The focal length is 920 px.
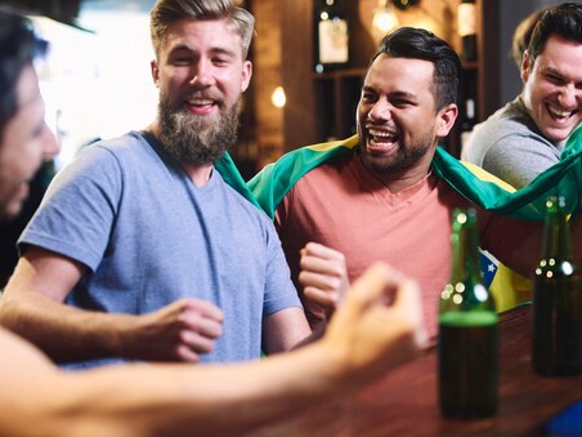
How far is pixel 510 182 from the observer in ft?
8.87

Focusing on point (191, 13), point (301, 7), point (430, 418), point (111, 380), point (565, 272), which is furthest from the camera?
point (301, 7)

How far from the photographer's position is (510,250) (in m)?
2.42

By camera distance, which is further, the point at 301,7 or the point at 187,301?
the point at 301,7

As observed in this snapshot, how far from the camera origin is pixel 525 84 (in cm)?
300

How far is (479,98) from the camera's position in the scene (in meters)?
4.13

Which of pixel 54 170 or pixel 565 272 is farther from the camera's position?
pixel 54 170

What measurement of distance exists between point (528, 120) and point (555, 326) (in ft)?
5.20

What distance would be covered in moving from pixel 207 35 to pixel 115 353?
0.88 m

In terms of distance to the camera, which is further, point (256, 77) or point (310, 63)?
point (256, 77)

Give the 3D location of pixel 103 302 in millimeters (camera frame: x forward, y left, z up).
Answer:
(1933, 393, -176)

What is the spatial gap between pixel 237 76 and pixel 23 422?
1467 mm

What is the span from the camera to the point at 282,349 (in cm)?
220

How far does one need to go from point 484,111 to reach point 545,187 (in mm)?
1875

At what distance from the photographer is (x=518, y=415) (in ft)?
3.98

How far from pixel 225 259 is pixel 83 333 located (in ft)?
1.63

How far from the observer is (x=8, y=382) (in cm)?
87

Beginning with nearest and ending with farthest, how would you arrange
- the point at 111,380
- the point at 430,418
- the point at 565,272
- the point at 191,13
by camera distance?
the point at 111,380 → the point at 430,418 → the point at 565,272 → the point at 191,13

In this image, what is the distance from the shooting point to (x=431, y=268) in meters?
2.46

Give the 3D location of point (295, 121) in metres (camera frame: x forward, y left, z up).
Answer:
(4.84, -0.02, 0.51)

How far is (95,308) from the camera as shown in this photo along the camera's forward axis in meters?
1.93

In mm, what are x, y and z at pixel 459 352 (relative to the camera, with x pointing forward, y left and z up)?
(1216, -223, -177)

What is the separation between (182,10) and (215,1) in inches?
3.2
